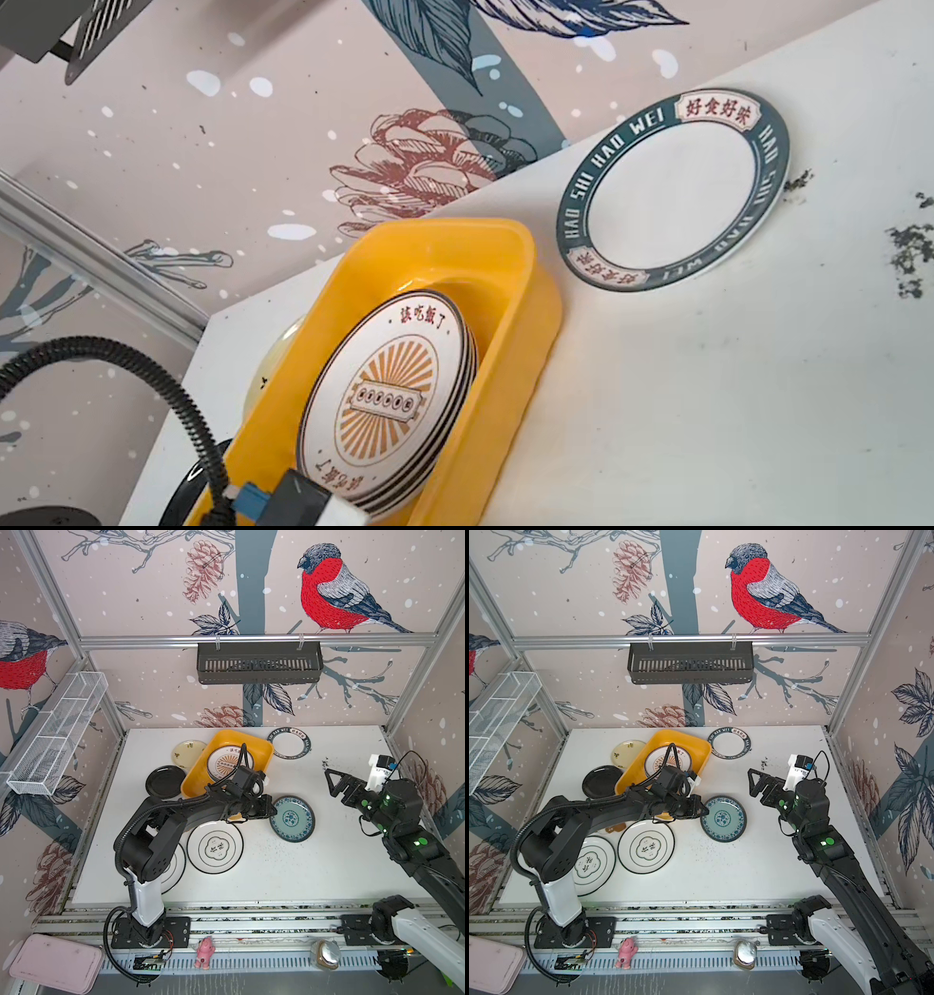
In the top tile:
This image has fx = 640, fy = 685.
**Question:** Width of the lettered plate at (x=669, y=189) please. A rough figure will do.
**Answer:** About 18 centimeters.

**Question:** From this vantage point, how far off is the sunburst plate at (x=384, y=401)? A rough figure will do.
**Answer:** I'd estimate 52 centimeters.

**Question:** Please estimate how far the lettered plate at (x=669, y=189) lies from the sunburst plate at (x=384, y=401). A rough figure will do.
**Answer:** I get 27 centimeters.

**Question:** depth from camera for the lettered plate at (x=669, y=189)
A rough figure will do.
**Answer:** Around 49 centimeters.

